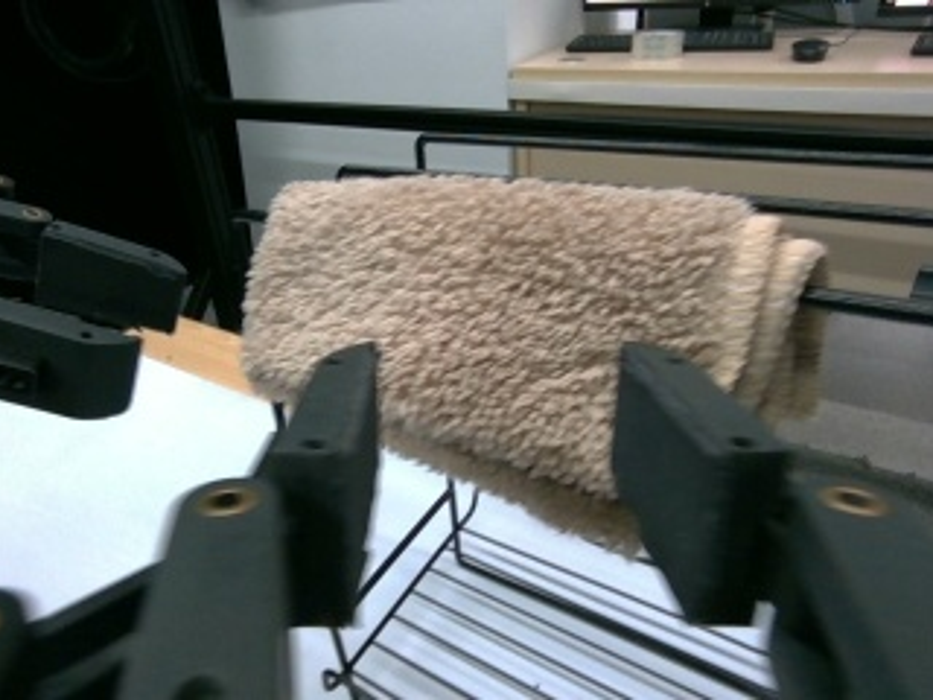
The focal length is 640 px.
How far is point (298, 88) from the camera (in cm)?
163.2
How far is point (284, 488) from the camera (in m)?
0.07
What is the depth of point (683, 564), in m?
0.08
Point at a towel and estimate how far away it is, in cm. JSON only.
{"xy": [511, 319], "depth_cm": 13.2}
